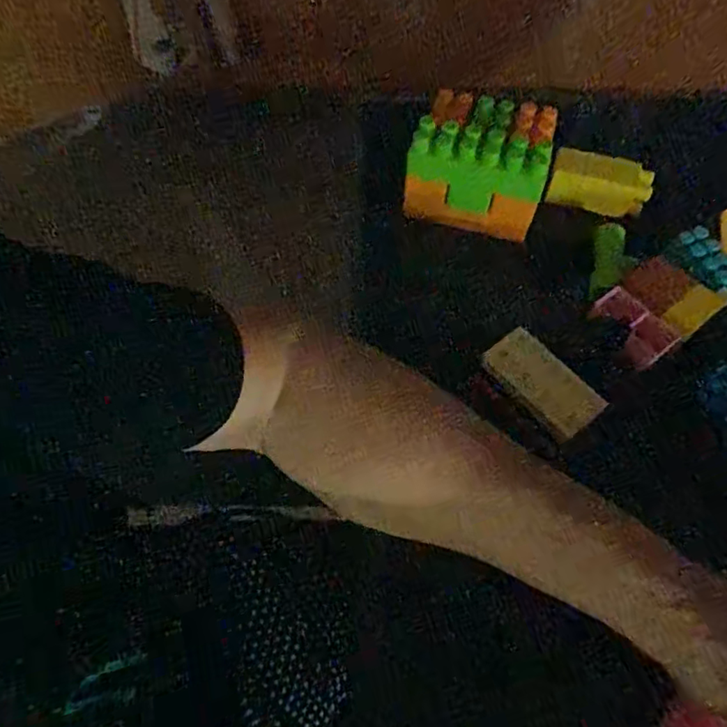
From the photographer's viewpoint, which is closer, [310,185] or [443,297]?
[310,185]

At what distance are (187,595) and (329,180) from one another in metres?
0.26

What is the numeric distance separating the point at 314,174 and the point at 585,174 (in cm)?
19.0

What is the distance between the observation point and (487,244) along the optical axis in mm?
424

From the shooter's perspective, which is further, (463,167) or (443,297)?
(443,297)

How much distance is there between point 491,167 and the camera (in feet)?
1.14

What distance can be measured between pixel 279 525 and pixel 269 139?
21.8 cm

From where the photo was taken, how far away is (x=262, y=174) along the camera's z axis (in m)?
0.32

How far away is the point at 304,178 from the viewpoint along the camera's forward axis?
0.34 meters

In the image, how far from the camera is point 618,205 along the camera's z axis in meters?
0.40

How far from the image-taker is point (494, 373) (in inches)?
12.39

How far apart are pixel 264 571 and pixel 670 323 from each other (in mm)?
283

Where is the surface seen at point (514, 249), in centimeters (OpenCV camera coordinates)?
(11.6, -8.9, 43.1)

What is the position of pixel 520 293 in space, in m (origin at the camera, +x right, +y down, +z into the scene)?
(0.124, -0.055, 0.442)

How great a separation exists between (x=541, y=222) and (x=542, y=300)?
6.2 centimetres

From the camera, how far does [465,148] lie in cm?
34.7

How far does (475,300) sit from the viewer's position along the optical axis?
44.5 cm

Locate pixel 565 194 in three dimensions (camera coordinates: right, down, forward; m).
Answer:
(0.145, -0.122, 0.400)

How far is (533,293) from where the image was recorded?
0.44m

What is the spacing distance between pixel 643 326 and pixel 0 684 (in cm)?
39.8
